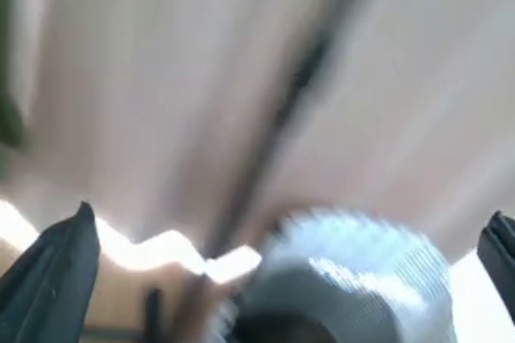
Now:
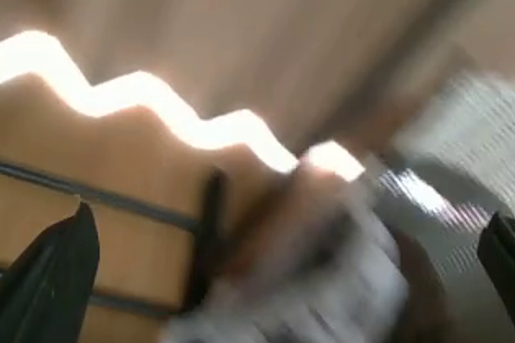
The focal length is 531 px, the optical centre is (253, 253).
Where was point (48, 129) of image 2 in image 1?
hidden
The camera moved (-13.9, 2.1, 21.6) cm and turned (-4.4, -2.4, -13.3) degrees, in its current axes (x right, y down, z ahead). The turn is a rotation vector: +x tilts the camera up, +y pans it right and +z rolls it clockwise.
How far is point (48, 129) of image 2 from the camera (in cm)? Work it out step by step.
Match in image 1: hidden, so can't triangulate
Estimated depth ≈ 78.8 cm
